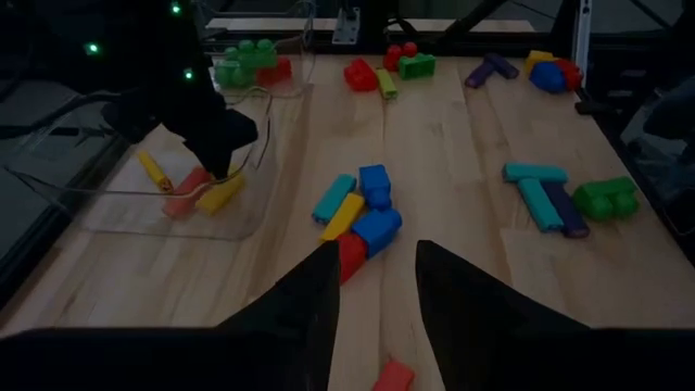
Measured left/right from the fingertips, the small blue block seen at [343, 185] sits 1.9 cm left.
Moving straight along its axis, the tool tip reaches the level of the yellow block seen at [345, 216] after 28.4 cm.
The forward offset of the small blue block seen at [343, 185] from the gripper's fingertips along the approach axis is 33.0 cm.
